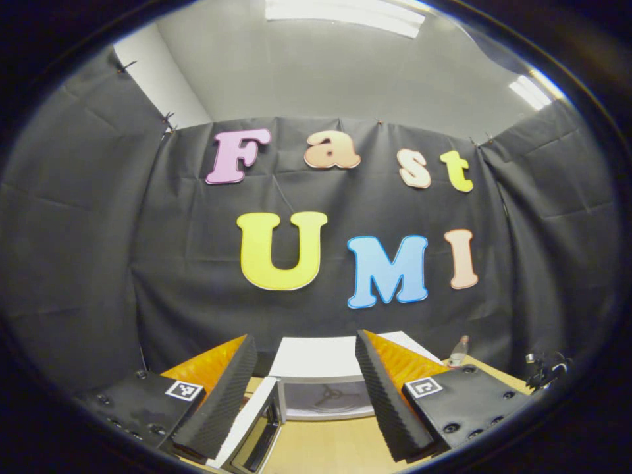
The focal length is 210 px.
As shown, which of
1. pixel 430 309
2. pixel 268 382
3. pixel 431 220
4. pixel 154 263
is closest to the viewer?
pixel 268 382

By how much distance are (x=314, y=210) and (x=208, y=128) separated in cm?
79.8

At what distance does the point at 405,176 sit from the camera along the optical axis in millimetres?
923

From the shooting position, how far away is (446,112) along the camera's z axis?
5.577 feet

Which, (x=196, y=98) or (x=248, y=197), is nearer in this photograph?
(x=248, y=197)

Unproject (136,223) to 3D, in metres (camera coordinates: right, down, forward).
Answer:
(-0.808, -0.076, 0.698)

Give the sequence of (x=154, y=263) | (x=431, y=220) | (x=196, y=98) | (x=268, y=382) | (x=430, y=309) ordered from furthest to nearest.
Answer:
(x=196, y=98) > (x=431, y=220) > (x=430, y=309) > (x=154, y=263) > (x=268, y=382)

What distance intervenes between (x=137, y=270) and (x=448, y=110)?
10.352 feet

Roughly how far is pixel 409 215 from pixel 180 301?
1.050m

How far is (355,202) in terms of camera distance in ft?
2.855

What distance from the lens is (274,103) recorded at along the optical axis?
1973 mm

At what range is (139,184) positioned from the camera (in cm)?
70.1

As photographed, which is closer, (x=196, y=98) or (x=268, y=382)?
(x=268, y=382)

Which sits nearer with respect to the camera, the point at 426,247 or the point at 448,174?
the point at 426,247

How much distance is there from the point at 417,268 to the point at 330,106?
2.230 metres

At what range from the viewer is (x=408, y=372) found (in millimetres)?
81

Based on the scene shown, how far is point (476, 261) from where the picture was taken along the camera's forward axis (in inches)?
32.48

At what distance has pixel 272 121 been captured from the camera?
0.952m

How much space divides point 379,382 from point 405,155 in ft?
3.734

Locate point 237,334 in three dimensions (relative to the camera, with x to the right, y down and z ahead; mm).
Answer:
(-289, 415, 670)

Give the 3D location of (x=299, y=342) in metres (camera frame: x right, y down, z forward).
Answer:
(-0.047, 0.390, 0.606)

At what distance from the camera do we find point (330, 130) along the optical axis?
962 mm

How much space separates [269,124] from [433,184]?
3.009ft
